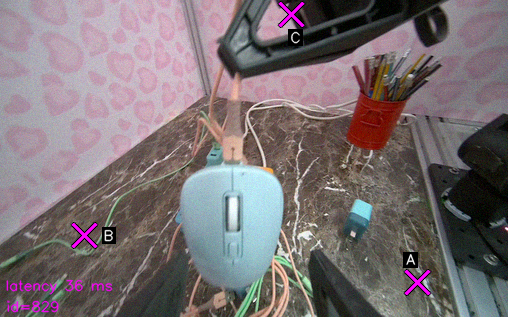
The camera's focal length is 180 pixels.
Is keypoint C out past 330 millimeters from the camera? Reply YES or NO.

NO

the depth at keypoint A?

241 millimeters

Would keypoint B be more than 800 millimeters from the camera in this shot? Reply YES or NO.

NO

